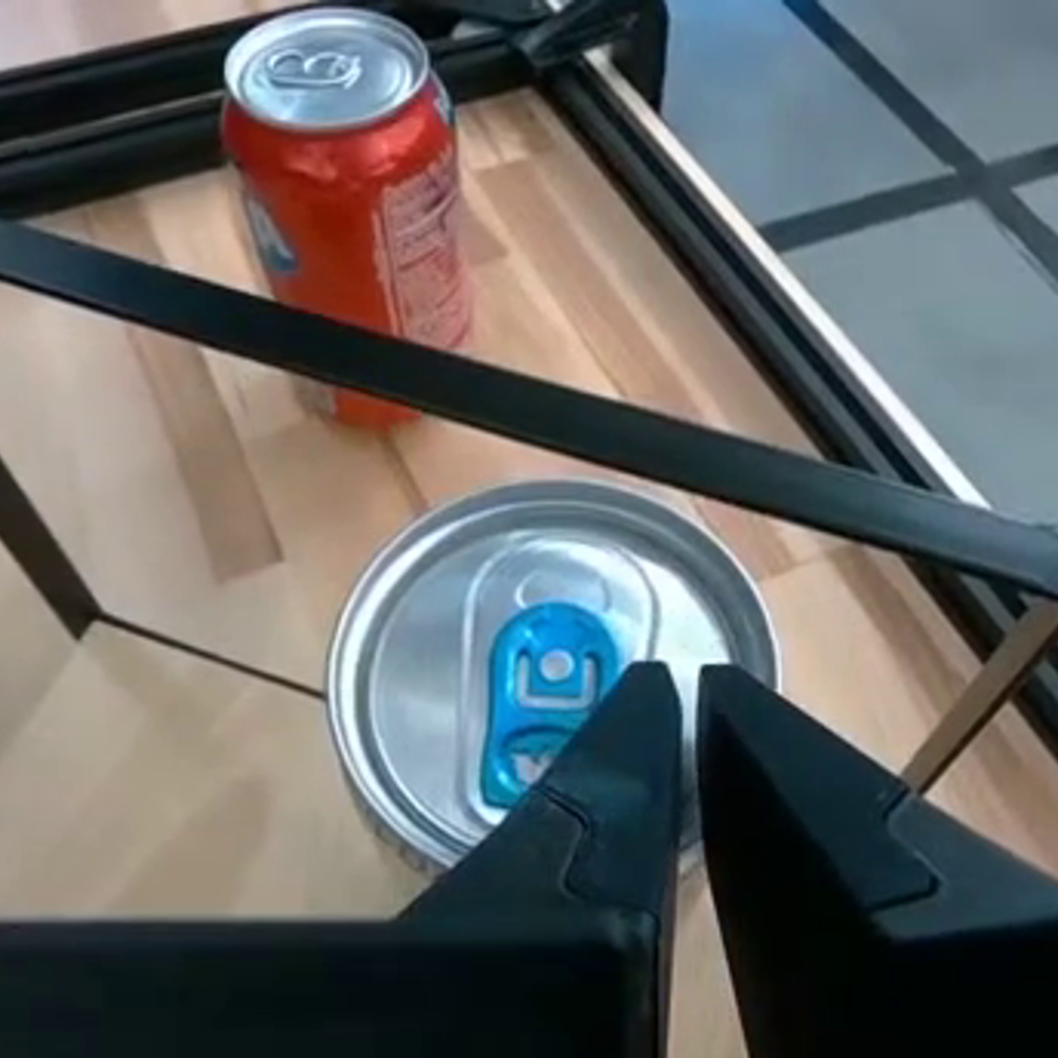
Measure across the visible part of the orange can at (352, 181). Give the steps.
True size ≈ 5.8 cm
Edges: (244, 194), (455, 170)
Size in the image = √((455 − 244)² + (194 − 170)²) = 212 px
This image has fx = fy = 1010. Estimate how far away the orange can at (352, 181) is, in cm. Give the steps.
Distance from the camera = focal length × true size ÷ size in the image = 1010 × 5.8 ÷ 212 = 27.6 cm
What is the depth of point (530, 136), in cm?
45.3
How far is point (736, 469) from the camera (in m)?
0.13
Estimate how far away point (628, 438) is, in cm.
13.4
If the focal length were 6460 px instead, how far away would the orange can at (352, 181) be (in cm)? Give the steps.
Distance from the camera = focal length × true size ÷ size in the image = 6460 × 5.8 ÷ 212 = 176.7 cm
